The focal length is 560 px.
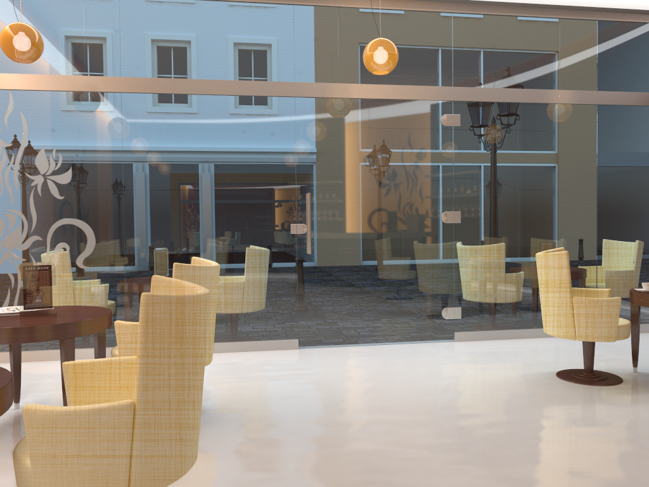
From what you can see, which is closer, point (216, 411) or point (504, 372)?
point (216, 411)

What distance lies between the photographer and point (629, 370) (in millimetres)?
4640

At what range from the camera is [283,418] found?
3571 mm

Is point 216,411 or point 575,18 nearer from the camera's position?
point 216,411

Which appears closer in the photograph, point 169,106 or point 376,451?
point 376,451

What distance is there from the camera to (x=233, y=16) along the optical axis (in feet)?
17.8

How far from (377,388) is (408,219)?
2.09 m

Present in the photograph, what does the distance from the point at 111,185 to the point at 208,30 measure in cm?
175

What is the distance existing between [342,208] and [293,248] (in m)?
0.63

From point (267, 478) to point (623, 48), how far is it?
19.2 ft

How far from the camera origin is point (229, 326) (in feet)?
18.0

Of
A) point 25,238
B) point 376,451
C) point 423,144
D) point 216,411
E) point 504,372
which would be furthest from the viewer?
point 423,144

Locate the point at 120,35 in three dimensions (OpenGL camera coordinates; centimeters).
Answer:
(-191, 194, -526)

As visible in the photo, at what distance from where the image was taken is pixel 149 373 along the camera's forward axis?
177cm

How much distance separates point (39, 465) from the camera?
67.7 inches

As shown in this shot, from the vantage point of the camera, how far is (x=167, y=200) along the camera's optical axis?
5370mm

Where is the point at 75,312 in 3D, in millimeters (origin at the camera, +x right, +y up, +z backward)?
(-1626, -448, -3665)

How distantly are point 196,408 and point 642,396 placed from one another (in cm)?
335

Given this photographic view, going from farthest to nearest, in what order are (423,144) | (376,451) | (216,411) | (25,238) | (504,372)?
1. (423,144)
2. (25,238)
3. (504,372)
4. (216,411)
5. (376,451)

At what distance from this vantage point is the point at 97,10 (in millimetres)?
5221

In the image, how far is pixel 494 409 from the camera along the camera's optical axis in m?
3.70

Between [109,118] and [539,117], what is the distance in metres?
4.36

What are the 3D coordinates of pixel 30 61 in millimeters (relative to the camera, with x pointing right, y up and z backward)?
(-2286, 1415, -4364)
